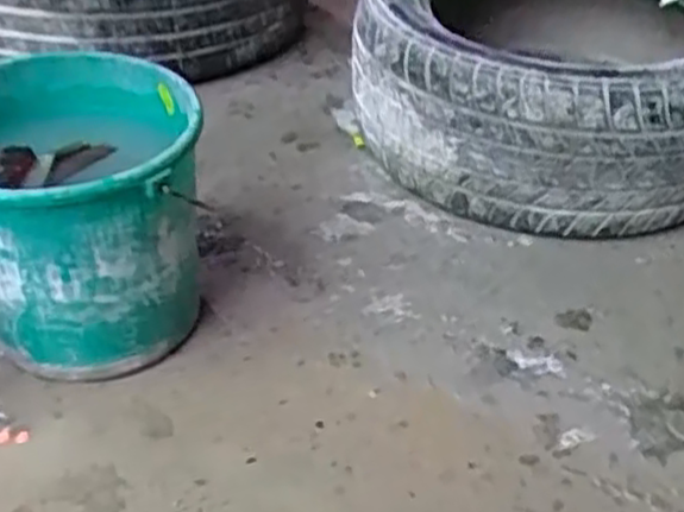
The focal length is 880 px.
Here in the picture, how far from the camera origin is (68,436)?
3.027 ft

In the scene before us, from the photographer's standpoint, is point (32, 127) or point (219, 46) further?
point (219, 46)

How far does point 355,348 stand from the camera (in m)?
1.03

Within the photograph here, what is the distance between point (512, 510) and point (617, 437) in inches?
6.10

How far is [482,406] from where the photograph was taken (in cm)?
96.5

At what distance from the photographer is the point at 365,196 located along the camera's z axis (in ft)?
4.27

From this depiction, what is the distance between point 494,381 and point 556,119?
34.3 cm

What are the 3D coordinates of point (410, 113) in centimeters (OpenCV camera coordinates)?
(9.5, -19.5, 121.5)

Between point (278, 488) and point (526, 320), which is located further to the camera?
point (526, 320)

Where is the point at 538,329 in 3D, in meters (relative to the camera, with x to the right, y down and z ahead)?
(0.240, 0.090, 1.060)

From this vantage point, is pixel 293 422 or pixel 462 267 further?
pixel 462 267

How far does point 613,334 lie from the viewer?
3.419 feet

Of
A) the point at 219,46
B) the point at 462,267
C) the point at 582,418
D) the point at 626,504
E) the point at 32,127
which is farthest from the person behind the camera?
the point at 219,46

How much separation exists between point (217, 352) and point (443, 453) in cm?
29.2

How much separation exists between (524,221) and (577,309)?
16.7 cm

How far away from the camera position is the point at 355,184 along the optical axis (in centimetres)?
131.1

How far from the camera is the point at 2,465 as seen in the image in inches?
35.10

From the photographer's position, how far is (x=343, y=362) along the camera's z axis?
1.01 metres

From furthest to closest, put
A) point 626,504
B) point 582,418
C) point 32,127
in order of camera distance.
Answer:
point 32,127
point 582,418
point 626,504

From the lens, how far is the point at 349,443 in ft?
3.00

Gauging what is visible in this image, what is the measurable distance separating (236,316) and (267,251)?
5.66 inches

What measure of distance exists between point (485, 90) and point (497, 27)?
17.65 inches

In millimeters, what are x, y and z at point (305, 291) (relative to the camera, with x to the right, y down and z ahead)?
(-46, 45, 1115)
